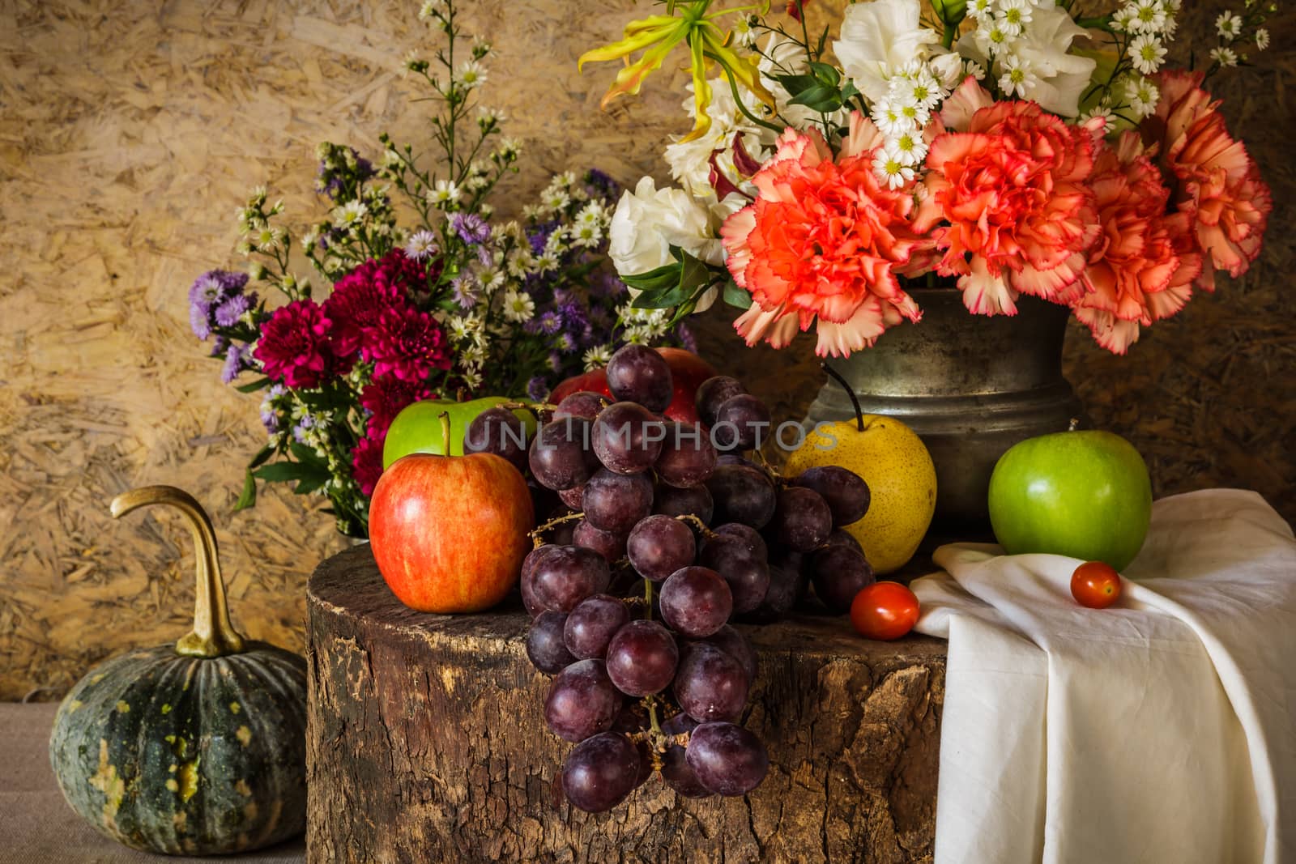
Measured end to end, the dark red apple near (679, 377) is approximately 91 mm.
From the lens, the bunch of purple grapes near (667, 578) is about 714 mm away.
Between the orange carnation near (824, 245) and the dark red apple near (679, 377), the one that lies farther from the camera is the dark red apple.
The span of the orange carnation near (824, 245) from edge to edge is 98 mm.
The metal vase near (962, 391) has a width of 137 mm.
Side to side, the width of the green apple near (1072, 498) is about 78 mm.
The yellow pear near (884, 479) has a width of 73 mm.
